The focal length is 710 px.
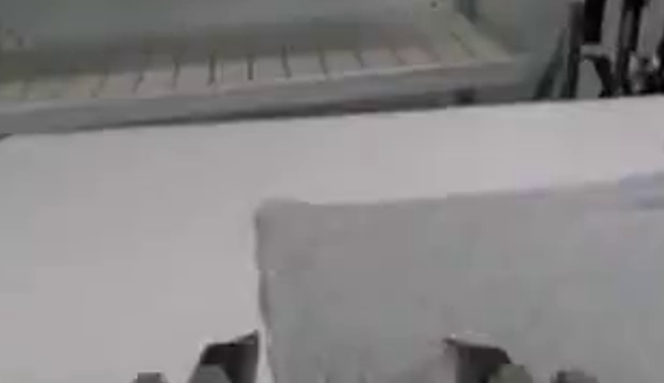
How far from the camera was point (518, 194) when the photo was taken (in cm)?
54.7

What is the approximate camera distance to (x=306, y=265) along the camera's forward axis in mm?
463

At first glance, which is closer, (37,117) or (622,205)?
(622,205)

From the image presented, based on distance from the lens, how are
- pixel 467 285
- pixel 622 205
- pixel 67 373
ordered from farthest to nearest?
1. pixel 622 205
2. pixel 467 285
3. pixel 67 373

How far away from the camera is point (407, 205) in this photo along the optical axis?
0.540m

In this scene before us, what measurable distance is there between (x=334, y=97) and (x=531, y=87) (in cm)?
30.1

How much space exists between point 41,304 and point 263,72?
2.389ft

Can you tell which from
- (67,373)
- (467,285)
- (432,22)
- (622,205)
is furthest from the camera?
(432,22)

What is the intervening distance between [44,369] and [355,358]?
0.167 meters

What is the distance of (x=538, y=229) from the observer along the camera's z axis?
49.8 cm

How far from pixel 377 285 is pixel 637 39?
0.931 meters

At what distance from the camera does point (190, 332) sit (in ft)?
1.322

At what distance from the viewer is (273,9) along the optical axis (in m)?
1.361

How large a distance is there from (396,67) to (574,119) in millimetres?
436

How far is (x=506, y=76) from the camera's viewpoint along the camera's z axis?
106.6 centimetres

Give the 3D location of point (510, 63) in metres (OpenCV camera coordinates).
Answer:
(0.266, -0.191, 1.064)

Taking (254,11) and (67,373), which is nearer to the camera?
(67,373)

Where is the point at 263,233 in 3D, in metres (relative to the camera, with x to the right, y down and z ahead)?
(-0.049, 0.030, 0.505)

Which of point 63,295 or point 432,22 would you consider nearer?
point 63,295

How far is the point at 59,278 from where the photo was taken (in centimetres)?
46.0

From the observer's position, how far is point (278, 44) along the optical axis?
1260 millimetres

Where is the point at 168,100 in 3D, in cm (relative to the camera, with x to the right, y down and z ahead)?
(-23.8, -13.3, 102.8)

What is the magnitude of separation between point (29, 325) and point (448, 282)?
0.252 meters
